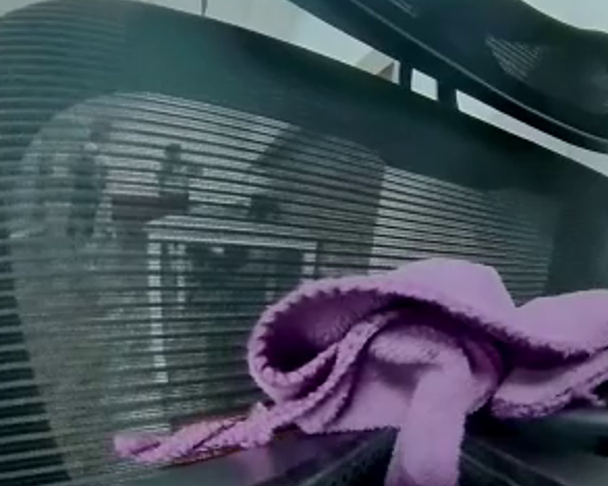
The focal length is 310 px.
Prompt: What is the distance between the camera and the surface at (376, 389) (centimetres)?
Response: 9.3 centimetres

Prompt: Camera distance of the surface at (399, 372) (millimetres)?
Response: 90 millimetres

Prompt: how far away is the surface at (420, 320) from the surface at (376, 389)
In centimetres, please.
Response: 2.7 centimetres

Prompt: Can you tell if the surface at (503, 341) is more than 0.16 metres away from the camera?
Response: no

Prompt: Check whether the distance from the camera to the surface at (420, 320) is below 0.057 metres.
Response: no

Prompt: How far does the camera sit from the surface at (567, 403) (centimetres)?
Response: 6.9 centimetres

